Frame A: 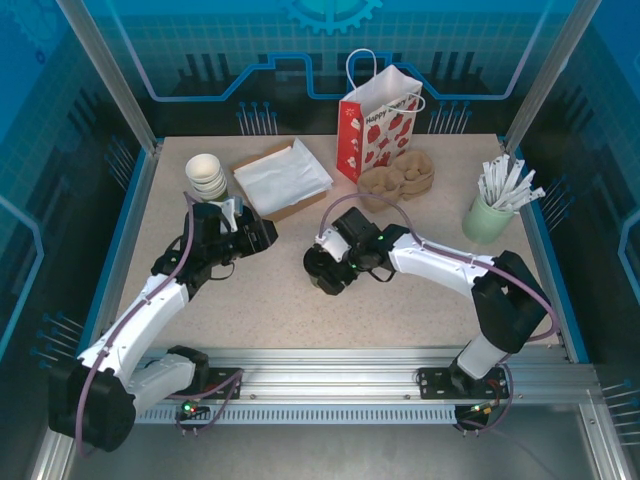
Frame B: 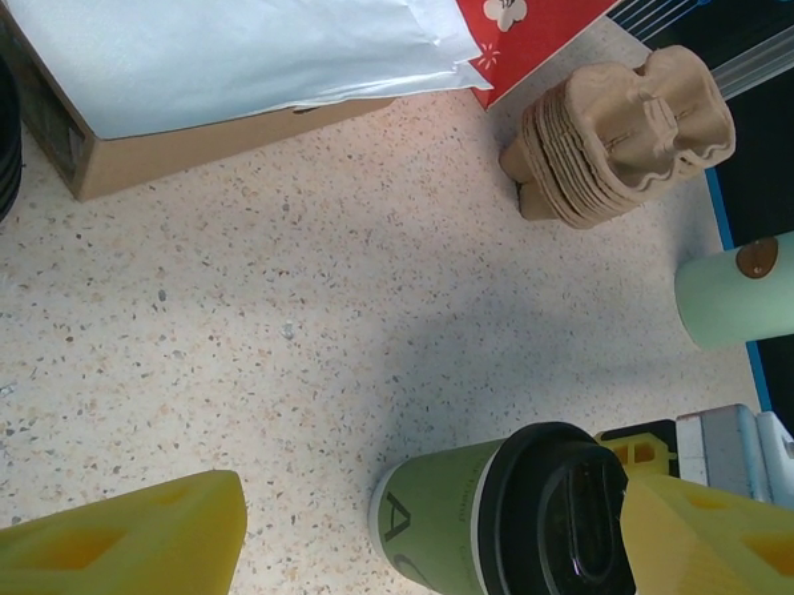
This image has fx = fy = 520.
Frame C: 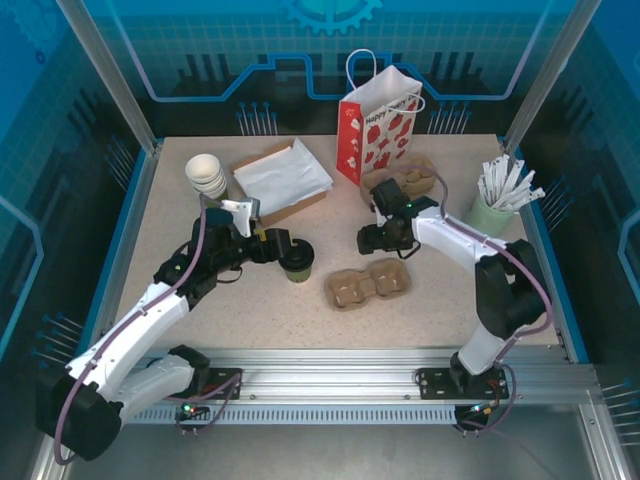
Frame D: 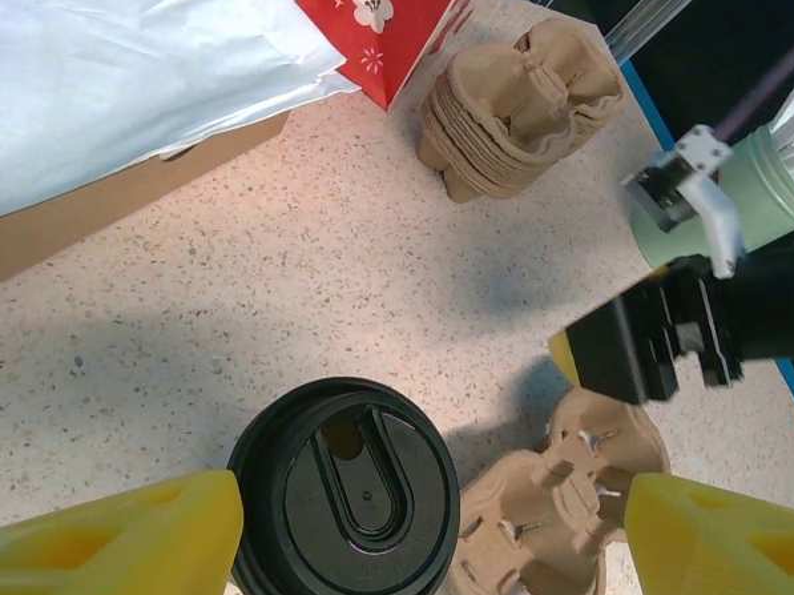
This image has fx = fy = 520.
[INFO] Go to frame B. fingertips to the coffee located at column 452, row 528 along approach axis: 8 centimeters
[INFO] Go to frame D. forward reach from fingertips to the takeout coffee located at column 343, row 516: 5 centimeters
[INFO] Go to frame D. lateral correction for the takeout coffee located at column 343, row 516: left
